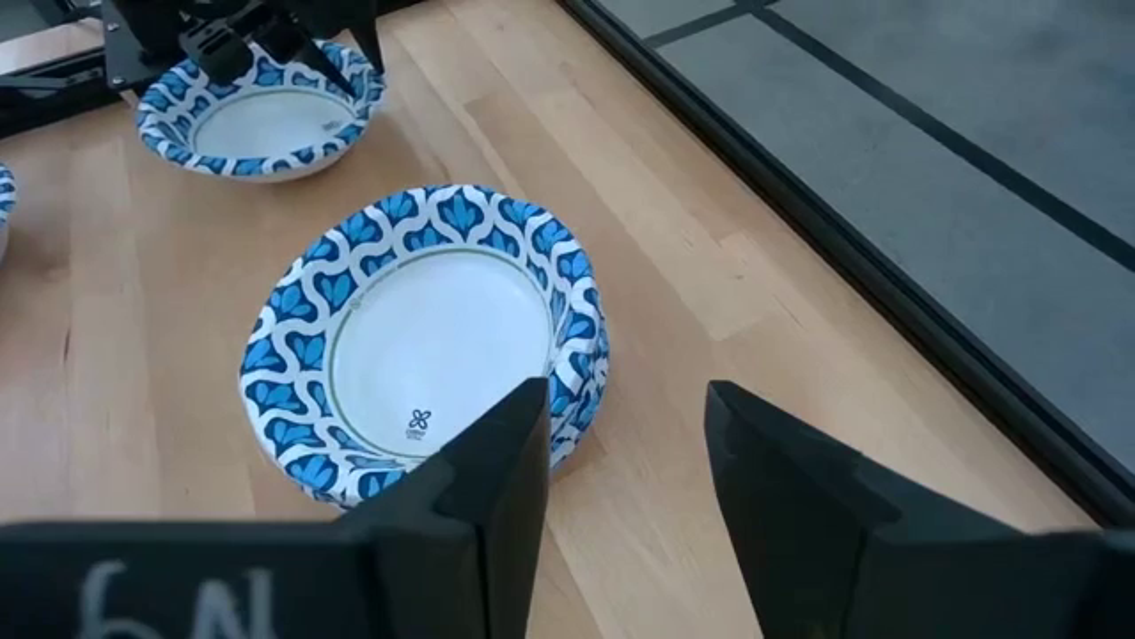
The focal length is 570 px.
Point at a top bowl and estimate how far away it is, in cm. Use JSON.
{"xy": [266, 130], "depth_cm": 46.4}
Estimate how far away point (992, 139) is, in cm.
173.5
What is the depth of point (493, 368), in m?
0.304
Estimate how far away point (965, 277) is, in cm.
145.4
